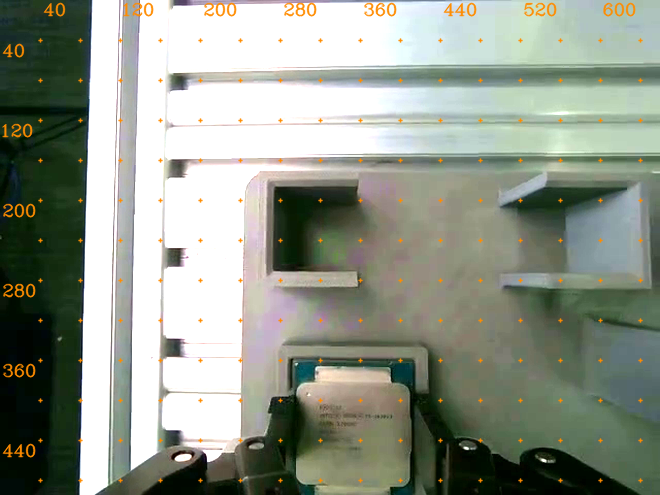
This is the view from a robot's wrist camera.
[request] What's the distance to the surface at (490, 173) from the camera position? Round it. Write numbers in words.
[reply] seventeen centimetres
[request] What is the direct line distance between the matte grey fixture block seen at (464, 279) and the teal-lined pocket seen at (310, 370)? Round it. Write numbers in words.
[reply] seven centimetres
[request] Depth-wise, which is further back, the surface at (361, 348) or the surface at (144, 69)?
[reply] the surface at (144, 69)
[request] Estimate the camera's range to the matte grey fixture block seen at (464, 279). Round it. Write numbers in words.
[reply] seventeen centimetres
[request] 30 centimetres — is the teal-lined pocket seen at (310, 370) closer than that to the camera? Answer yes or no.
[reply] yes
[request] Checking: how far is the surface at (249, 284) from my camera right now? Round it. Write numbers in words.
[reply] seventeen centimetres
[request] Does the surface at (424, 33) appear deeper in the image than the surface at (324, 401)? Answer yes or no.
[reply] yes
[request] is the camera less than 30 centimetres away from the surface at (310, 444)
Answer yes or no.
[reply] yes
